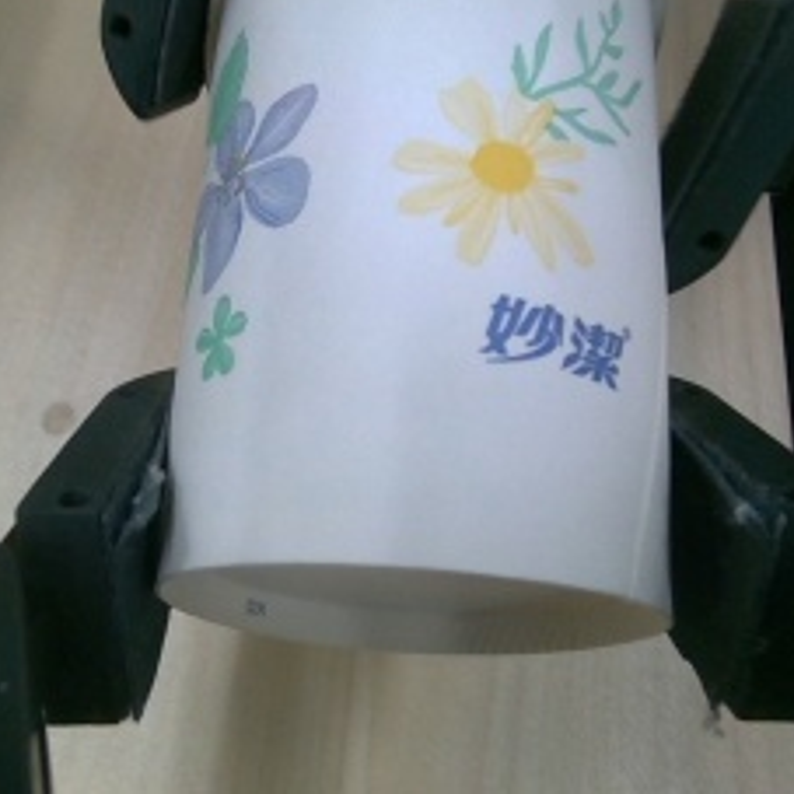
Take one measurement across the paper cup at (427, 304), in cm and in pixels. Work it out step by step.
Real size ≈ 4.5 cm
Edge pixels: (190, 304), (662, 304)
Size in the image = 662 - 190 = 472 px
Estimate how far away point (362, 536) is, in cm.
5.7
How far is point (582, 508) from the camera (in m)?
0.060
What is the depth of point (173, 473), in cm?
7.1
